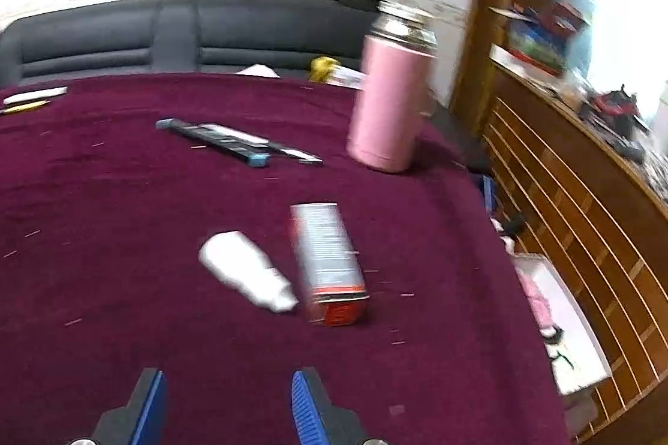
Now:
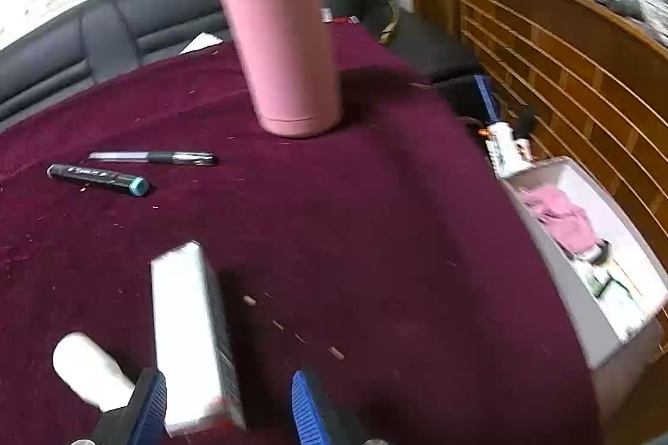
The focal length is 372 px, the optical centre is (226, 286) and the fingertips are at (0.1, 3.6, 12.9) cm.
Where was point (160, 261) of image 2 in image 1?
[308, 208]
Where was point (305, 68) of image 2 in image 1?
[402, 127]
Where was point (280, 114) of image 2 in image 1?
[374, 150]
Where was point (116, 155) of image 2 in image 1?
[228, 131]
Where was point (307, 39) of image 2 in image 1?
[411, 109]
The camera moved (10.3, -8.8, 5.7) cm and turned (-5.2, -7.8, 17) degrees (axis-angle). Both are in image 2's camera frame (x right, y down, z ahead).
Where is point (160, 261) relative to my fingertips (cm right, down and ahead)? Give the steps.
Same point in image 1: (308, 208)
Lens distortion: small
Corrected for the turn = (308, 208) rotated by (5.2, 7.8, -17) degrees = (332, 139)
Shift in x = 332 - 160 = 172 px
Pixels from centre = 332 - 226 = 106 px
Depth = (focal length * move right - pixels from centre * move ahead) / shift = (372 * 10.3 - 106 * 5.7) / 172 = (3831.6 - 604.2) / 172 = 3227.4 / 172 = 18.8 cm
Right of the camera = (x - centre x) * depth / focal length = (160 - 226) * 18.8 / 372 = -3.3 cm
Down from the camera = (y - centre y) * depth / focal length = (261 - 286) * 18.8 / 372 = -1.3 cm
Offset = (right, down, depth) - fingertips = (-3.3, -1.3, 18.8) - (0.1, 3.6, 12.9) = (-3.4, -4.9, 5.9) cm
Would closing now pinch that exact spot? no
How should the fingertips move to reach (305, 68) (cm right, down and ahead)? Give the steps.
Same point in image 1: (402, 127)
Lens distortion: too large to triangulate
Depth: about 22.0 cm
Right of the camera: about 5.4 cm
Down from the camera: about -15.0 cm
Offset = (right, down, depth) - fingertips = (5.4, -15.0, 22.0) - (0.1, 3.6, 12.9) = (5.3, -18.6, 9.1) cm
Would closing now pinch that exact spot? no
